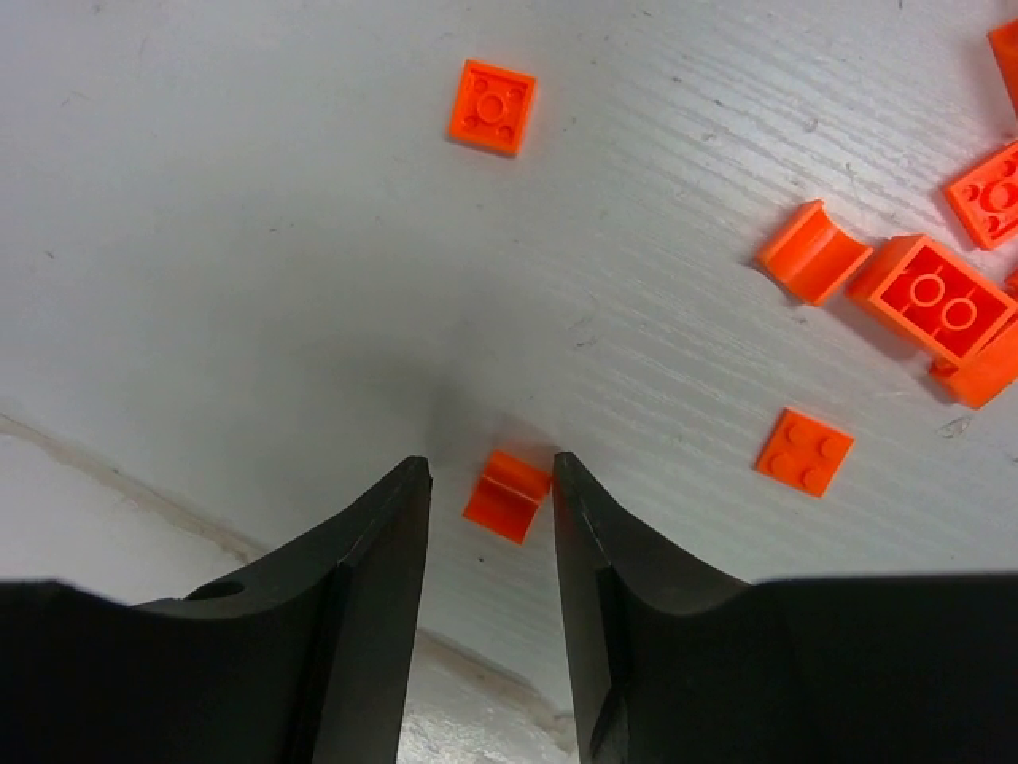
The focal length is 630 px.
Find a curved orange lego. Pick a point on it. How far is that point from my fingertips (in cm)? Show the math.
Where the fingertips would meet: pixel (490, 468), depth ≈ 14.9 cm
Curved orange lego: pixel (812, 255), depth ≈ 13.2 cm
Forward = object depth - fingertip depth = 13.2 - 14.9 = -1.7 cm
Right of the fingertips ≈ 6.9 cm
Down from the fingertips ≈ -4.7 cm
Straight-line distance = √(forward² + right² + down²) = √((-1.7)² + 6.9² + (-4.7)²) = 8.5 cm
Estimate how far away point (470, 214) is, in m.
0.14
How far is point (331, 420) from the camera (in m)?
0.16
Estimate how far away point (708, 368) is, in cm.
14.4
